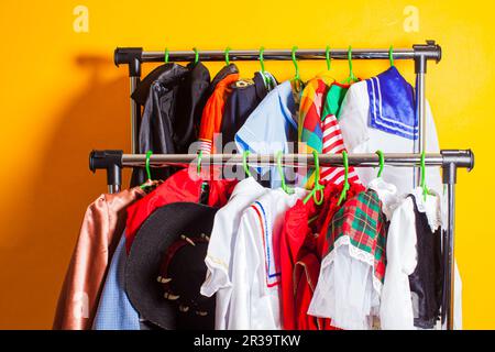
Q1. How far apart are the shirt sleeve at <399, 270> and the metal clothing rail at <307, 160> in real space, point to point?
A1. 0.32 m

Q2. Kindly provide the distance between the clothing rack at <300, 160> and the black wide-brim hat at <156, 253>.
A2. 0.37 m

Q3. How much distance separates the camera from the clothing rack at <300, 160>?
A3. 2.04 m

Q4. The metal clothing rail at <307, 160> — depth?
A4. 2.04 m

